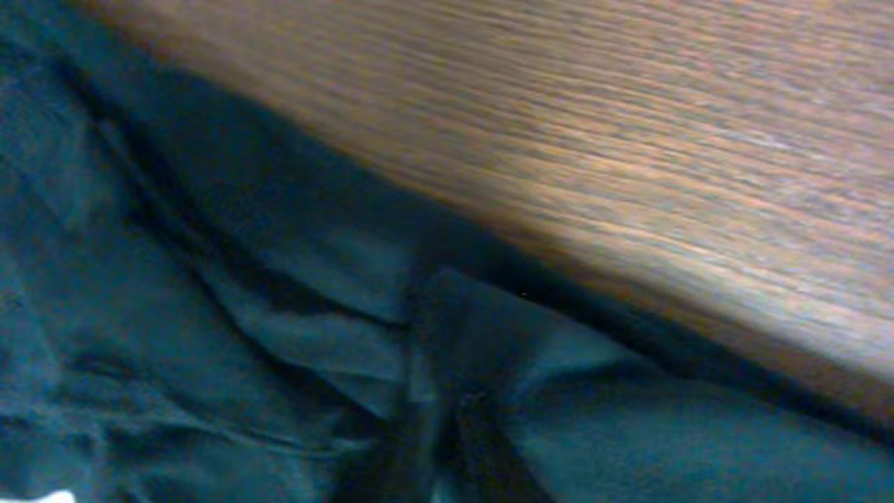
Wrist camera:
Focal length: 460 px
the garment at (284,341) left or right of hand - Left.
the garment along-axis offset from fingertips - 1.8 inches.
